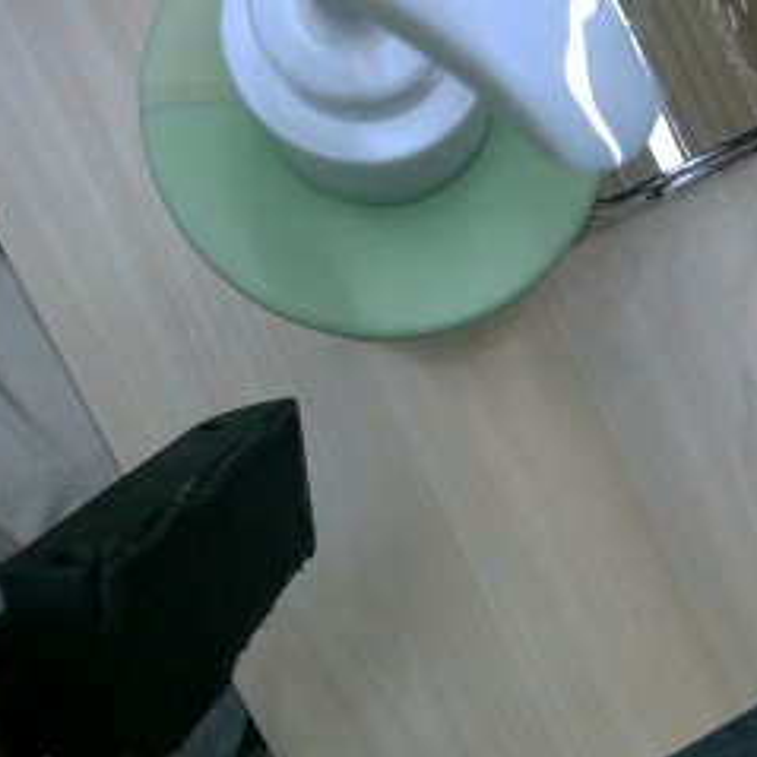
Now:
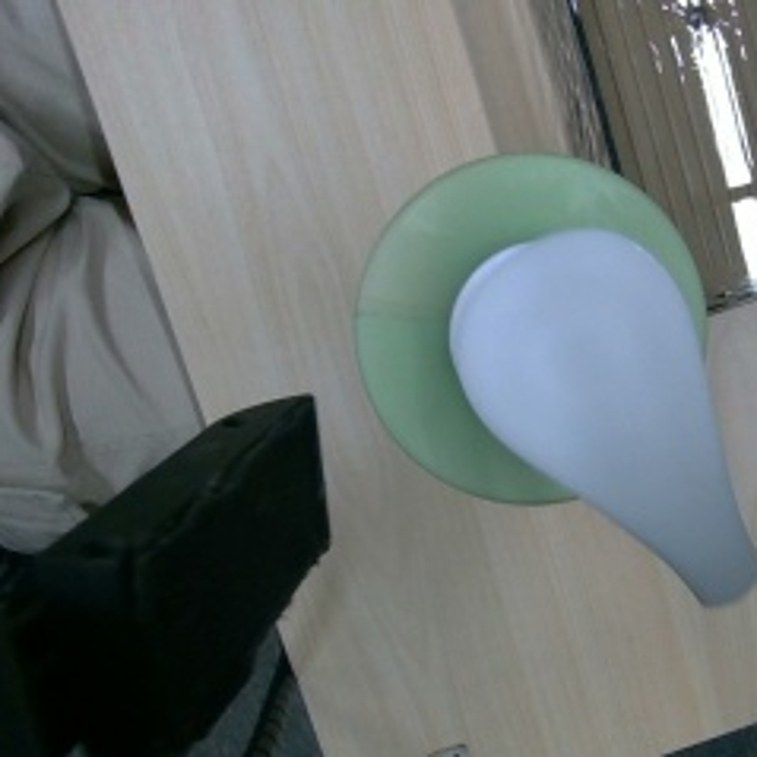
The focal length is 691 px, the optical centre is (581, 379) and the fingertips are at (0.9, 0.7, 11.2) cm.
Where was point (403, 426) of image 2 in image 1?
[231, 252]
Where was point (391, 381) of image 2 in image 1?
[191, 186]
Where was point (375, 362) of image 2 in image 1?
[174, 173]
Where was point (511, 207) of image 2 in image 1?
out of view
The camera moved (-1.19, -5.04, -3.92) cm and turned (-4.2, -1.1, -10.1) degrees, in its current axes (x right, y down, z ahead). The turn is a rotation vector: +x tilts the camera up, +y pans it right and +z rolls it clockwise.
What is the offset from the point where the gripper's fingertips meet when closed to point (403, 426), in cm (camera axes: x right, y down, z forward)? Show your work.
In image 1: (231, 252)
Lens distortion: small
Corrected for the turn = (231, 252) rotated by (4.2, 1.1, 10.1) degrees = (273, 141)
Parallax in y = 141 - 426 = -285 px
Pixels from centre = 141 - 379 = -238 px
Depth = (focal length * move down - pixels from centre * move ahead) / parallax = (691 * (-5.04) - (-238) * (-3.92)) / (-285) = (-3482.64 - 932.96) / (-285) = -4415.6 / (-285) = 15.5 cm
Right of the camera = (x - centre x) * depth / focal length = (403 - 581) * 15.5 / 691 = -4.0 cm
Down from the camera = (y - centre y) * depth / focal length = (426 - 379) * 15.5 / 691 = 1.1 cm
From the fingertips = (right, down, depth) - fingertips = (-4.0, 1.1, 15.5) - (0.9, 0.7, 11.2) = (-4.9, 0.4, 4.3) cm
Would closing now pinch that exact spot? no
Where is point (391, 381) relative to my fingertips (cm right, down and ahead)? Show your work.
In image 1: (191, 186)
Lens distortion: small
Corrected for the turn = (191, 186) rotated by (4.2, 1.1, 10.1) degrees = (243, 67)
Parallax in y = 67 - 381 = -314 px
Pixels from centre = 67 - 379 = -312 px
Depth = (focal length * move down - pixels from centre * move ahead) / parallax = (691 * (-5.04) - (-312) * (-3.92)) / (-314) = (-3482.64 - 1223.04) / (-314) = -4705.68 / (-314) = 15.0 cm
Right of the camera = (x - centre x) * depth / focal length = (391 - 581) * 15.0 / 691 = -4.1 cm
Down from the camera = (y - centre y) * depth / focal length = (381 - 379) * 15.0 / 691 = 0.0 cm
From the fingertips = (right, down, depth) - fingertips = (-4.1, 0.0, 15.0) - (0.9, 0.7, 11.2) = (-5.0, -0.7, 3.8) cm
Would closing now pinch that exact spot? no
